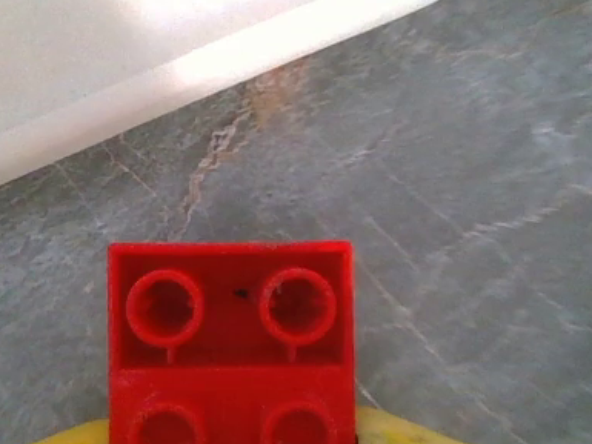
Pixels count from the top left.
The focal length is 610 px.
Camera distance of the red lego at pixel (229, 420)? 7.3 cm
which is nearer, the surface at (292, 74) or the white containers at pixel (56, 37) the white containers at pixel (56, 37)
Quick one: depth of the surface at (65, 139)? 8.0 cm
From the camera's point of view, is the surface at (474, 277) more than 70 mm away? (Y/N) Y
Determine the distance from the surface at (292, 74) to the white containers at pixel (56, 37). 5.2 cm
